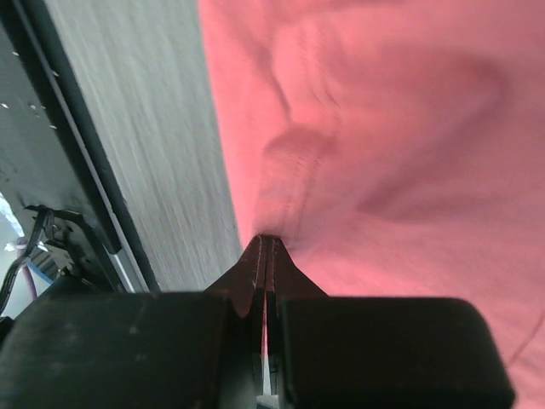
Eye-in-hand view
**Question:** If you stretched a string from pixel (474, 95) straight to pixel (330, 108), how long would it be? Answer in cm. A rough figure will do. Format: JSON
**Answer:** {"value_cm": 5}

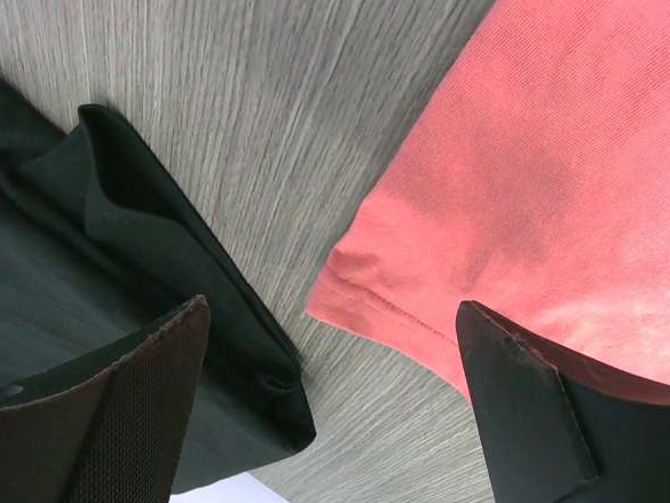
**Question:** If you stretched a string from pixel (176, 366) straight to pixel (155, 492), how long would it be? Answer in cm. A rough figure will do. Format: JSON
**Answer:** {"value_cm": 3}

